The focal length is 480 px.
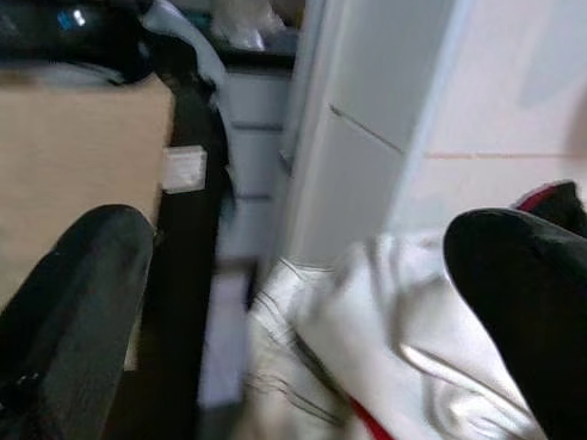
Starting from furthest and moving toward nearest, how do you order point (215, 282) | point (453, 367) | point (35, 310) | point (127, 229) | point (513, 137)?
1. point (215, 282)
2. point (513, 137)
3. point (453, 367)
4. point (127, 229)
5. point (35, 310)

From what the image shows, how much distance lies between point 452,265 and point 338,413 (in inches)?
6.34

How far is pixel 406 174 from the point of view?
13.80 inches

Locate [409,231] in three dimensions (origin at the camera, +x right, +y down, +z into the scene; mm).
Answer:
(89, 9, 376)

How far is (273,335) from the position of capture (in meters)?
0.298

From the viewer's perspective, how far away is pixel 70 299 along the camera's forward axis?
6.7 cm

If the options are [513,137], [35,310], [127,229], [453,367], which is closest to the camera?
[35,310]

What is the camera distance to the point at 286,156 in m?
0.460

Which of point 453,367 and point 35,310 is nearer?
point 35,310

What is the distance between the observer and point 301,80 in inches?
17.01

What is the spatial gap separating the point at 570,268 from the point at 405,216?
299mm

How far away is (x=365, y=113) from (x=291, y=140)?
9.6 centimetres

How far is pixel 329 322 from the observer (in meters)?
0.259

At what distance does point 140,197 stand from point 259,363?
9.62 inches

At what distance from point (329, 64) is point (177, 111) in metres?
0.150

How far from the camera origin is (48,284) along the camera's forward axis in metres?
0.069

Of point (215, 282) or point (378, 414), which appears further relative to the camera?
point (215, 282)

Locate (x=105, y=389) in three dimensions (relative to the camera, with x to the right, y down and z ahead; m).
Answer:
(-0.030, 0.027, 0.077)

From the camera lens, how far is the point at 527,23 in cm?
31.8

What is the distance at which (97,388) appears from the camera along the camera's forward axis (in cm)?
7.3

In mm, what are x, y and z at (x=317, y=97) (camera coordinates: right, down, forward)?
(21, -108, 422)

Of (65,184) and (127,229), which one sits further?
(65,184)

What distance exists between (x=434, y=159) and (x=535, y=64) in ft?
0.306
